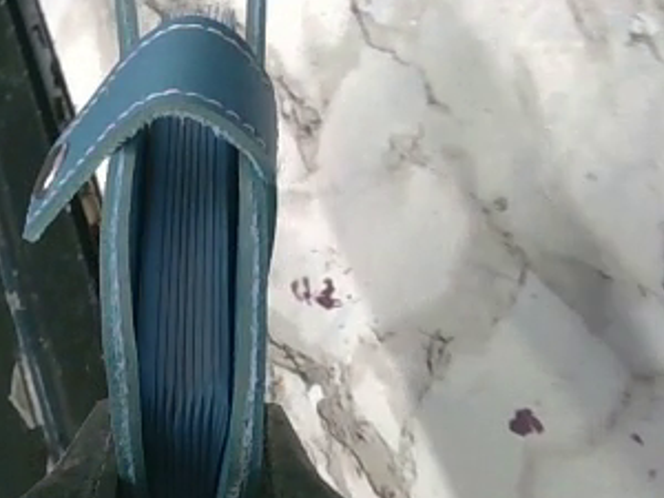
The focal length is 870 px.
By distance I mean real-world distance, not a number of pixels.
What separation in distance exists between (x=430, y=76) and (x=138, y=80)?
16.2 cm

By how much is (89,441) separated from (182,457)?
0.053 feet

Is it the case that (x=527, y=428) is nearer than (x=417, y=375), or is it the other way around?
(x=527, y=428)

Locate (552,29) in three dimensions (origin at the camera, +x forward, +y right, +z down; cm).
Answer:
(24.1, 5.8, -5.8)

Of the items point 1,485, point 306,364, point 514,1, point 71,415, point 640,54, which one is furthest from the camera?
point 1,485

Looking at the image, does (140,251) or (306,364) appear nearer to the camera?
(140,251)

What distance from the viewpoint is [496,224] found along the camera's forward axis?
0.820ft

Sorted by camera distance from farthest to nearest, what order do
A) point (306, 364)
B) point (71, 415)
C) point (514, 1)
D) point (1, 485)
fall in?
point (1, 485), point (71, 415), point (306, 364), point (514, 1)

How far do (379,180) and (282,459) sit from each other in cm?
17.2

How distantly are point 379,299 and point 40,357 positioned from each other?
0.203m

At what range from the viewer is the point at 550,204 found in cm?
24.0

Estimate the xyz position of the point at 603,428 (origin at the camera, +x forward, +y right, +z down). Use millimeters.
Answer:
(228, 69, 46)

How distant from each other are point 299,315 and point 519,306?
0.081 m

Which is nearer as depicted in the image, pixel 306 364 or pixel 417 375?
pixel 417 375

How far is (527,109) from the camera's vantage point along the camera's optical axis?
24.5 centimetres

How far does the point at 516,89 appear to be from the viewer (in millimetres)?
247

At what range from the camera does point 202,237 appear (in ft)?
0.368

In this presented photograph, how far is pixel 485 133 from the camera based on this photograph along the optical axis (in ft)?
0.830

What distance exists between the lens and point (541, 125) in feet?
0.796

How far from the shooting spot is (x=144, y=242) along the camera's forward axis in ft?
0.365

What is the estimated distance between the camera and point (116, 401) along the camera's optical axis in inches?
4.19

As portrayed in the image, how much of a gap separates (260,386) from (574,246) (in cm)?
14.5

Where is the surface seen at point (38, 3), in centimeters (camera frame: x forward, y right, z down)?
(41.6, -14.2, -11.9)
